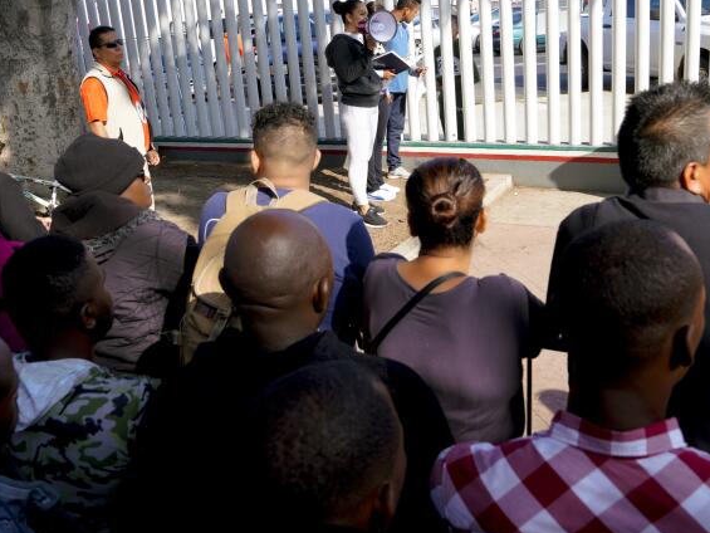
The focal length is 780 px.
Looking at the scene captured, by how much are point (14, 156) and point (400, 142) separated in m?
3.93

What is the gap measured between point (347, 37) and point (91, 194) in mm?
4483

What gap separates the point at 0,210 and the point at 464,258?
7.27 ft

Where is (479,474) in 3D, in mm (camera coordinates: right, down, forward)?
(234, 390, 1473)

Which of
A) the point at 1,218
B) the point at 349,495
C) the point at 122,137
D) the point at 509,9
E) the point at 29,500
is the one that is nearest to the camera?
the point at 349,495

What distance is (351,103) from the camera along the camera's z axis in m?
6.92

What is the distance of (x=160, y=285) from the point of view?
9.11ft

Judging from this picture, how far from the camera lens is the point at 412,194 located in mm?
2310

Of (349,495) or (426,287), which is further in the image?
(426,287)

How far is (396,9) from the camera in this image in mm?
7729

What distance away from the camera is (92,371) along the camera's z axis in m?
1.99

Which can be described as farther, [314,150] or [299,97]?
[299,97]

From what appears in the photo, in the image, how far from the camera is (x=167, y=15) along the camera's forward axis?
9.91 meters

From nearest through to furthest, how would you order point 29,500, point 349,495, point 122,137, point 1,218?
point 349,495 → point 29,500 → point 1,218 → point 122,137

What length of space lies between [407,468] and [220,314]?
35.3 inches

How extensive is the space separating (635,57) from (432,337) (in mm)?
6256

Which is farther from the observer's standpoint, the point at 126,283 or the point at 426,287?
the point at 126,283

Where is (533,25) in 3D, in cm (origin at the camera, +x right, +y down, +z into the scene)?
(172, -233, 746)

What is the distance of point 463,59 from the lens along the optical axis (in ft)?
26.6

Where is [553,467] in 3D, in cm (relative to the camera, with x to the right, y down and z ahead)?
(36, 36, 141)

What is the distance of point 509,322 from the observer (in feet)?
6.94

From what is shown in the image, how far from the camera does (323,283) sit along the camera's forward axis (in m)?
2.00

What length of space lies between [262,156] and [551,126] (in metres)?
5.49
